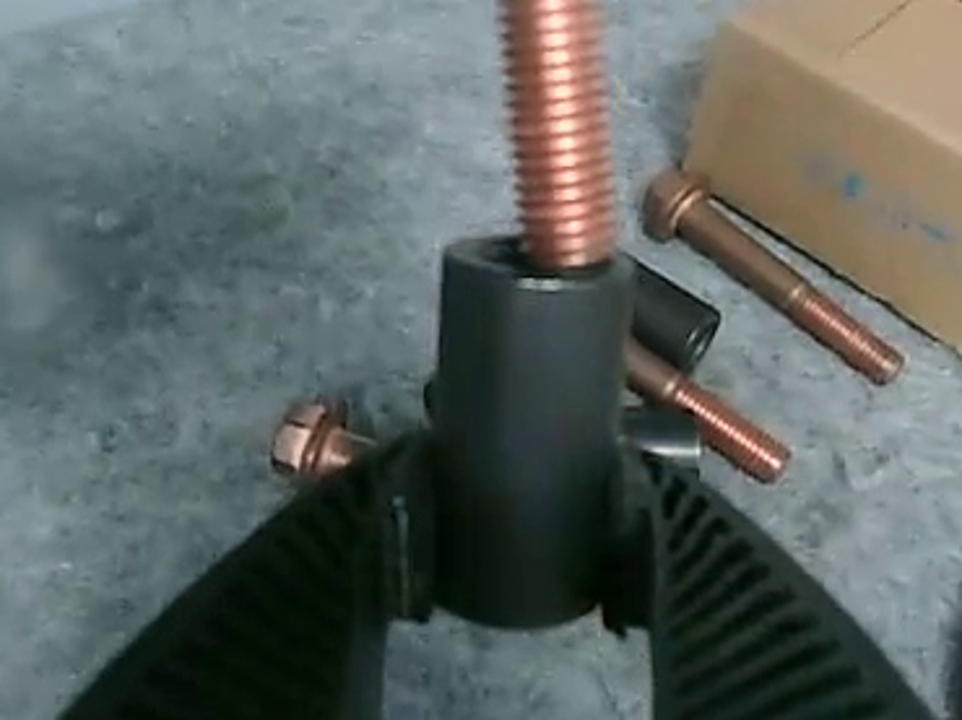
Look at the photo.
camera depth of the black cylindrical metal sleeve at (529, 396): 113 mm
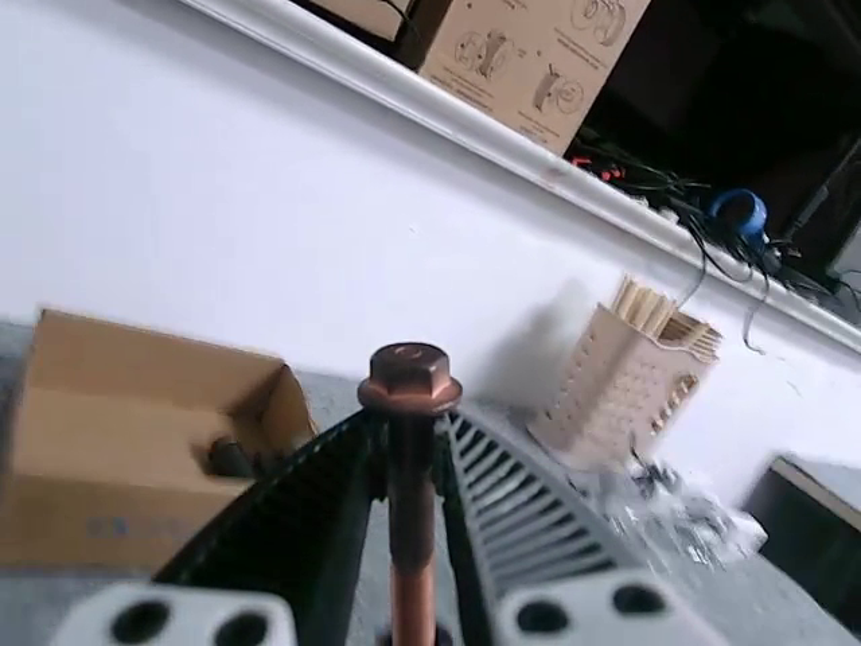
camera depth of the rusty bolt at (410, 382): 116 mm
